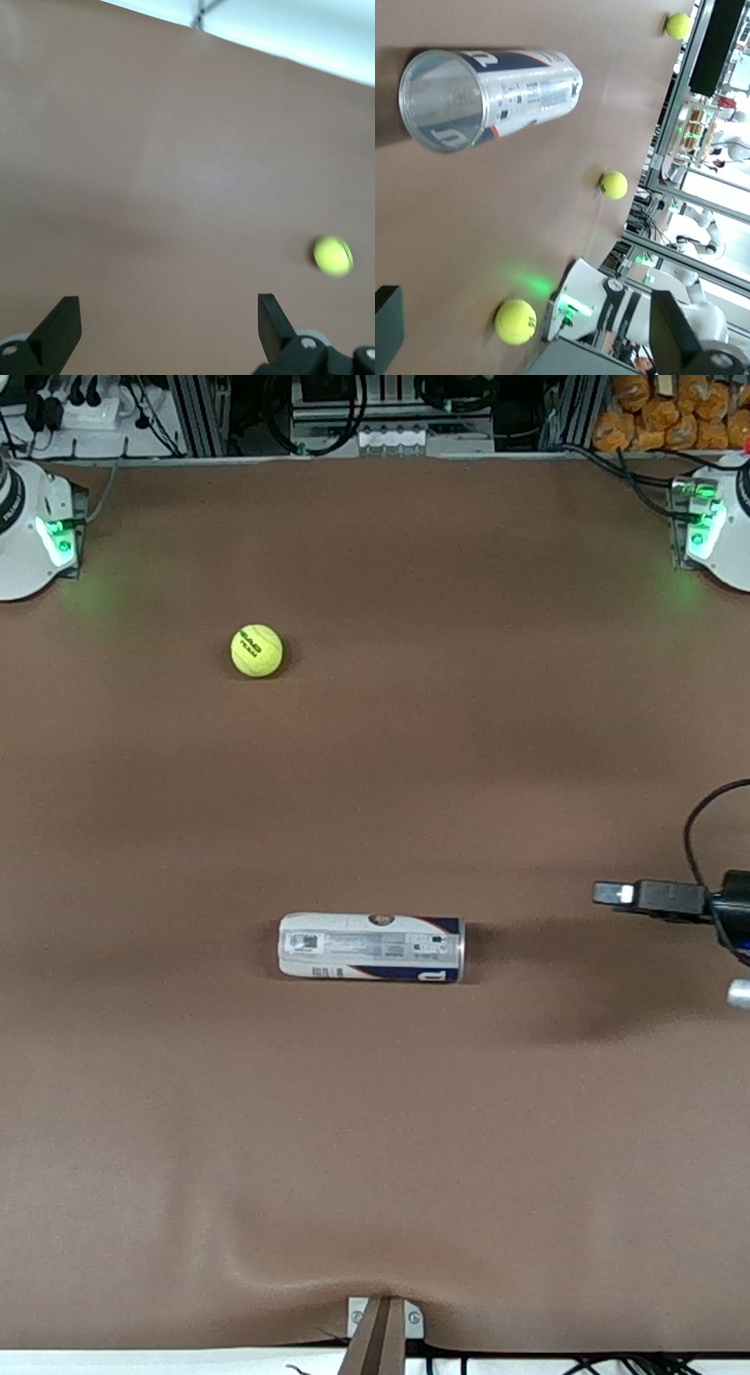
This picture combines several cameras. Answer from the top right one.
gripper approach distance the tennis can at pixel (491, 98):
0.15 m.
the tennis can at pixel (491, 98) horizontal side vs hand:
Left.
